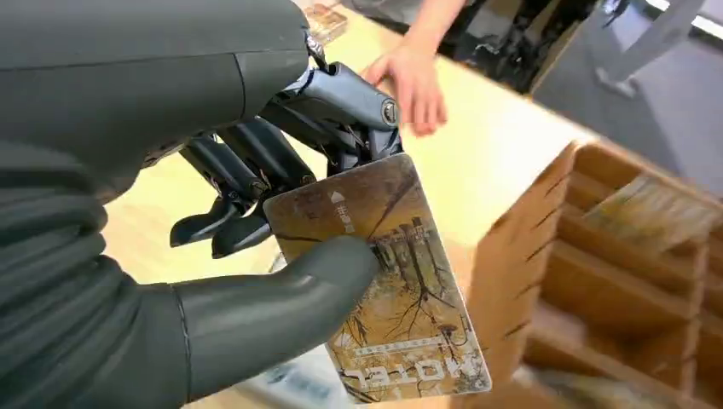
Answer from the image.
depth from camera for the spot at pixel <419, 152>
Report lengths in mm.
The camera is 401 millimeters from the spot at pixel <419, 152>.
